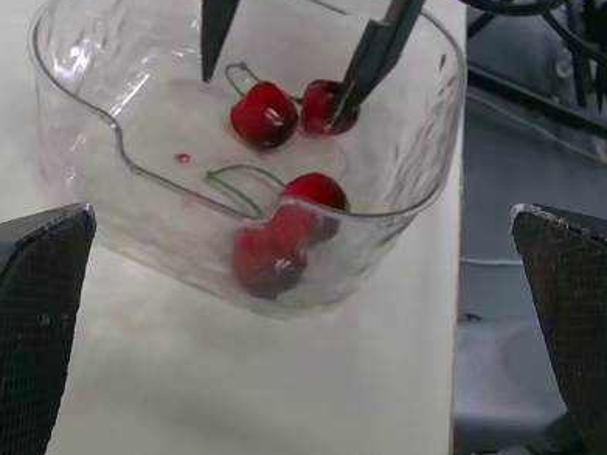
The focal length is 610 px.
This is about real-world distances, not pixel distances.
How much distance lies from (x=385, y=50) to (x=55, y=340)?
0.216m

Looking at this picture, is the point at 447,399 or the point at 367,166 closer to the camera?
the point at 447,399

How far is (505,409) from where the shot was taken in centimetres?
43.0

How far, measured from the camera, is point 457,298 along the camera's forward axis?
282mm

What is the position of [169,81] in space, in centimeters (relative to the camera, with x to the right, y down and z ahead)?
(-6.9, -7.5, 30.4)

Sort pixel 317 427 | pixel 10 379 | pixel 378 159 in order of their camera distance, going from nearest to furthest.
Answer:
1. pixel 10 379
2. pixel 317 427
3. pixel 378 159

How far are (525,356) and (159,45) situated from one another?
0.330m

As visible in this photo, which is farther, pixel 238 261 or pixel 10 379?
pixel 238 261

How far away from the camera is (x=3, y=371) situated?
0.215ft

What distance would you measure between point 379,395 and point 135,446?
0.092 meters

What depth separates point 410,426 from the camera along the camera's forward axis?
0.234m

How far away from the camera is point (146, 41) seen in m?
0.308

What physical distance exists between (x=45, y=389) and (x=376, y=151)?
0.848 ft

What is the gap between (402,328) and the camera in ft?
0.854

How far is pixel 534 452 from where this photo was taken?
442 millimetres

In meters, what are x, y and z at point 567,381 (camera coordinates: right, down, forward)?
(0.037, 0.021, 0.091)

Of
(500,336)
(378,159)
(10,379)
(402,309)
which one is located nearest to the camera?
(10,379)

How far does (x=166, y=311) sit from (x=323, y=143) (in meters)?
0.126

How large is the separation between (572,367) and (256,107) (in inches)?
8.33

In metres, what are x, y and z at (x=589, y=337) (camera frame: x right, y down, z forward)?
(0.037, 0.014, 0.085)

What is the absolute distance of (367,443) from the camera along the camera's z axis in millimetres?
224

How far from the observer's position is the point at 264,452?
208mm
